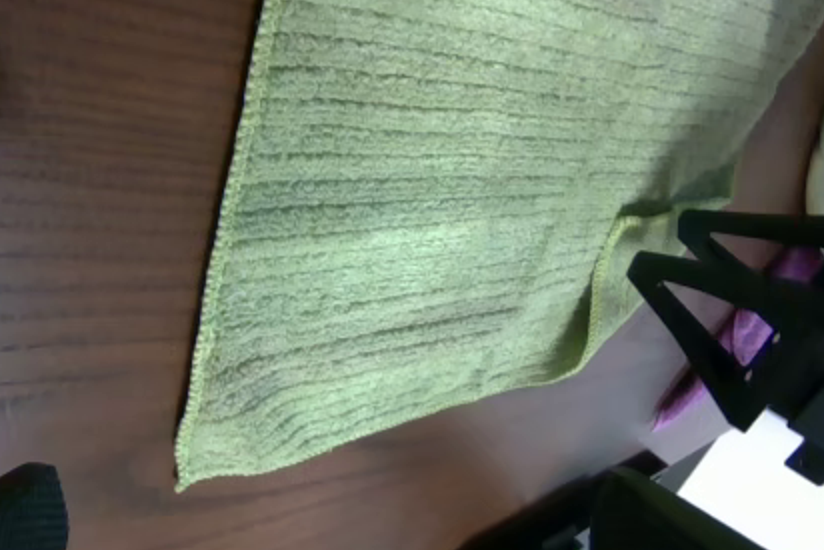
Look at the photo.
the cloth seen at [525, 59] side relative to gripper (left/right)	Right.
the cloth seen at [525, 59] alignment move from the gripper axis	Right: 6.4 cm, up: 4.2 cm.
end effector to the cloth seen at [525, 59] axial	14.3 cm.
